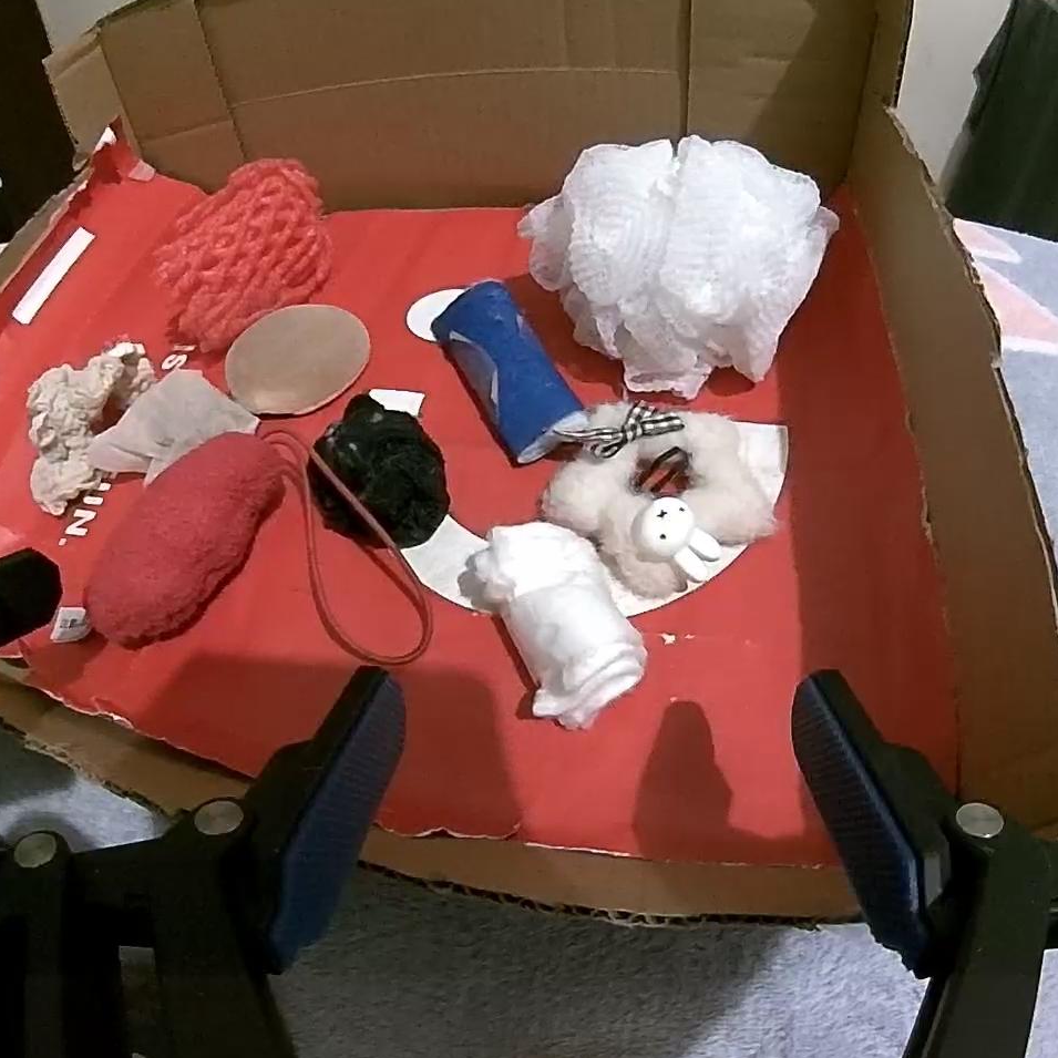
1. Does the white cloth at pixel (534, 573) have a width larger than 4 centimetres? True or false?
false
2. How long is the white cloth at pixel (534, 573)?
4.8 centimetres
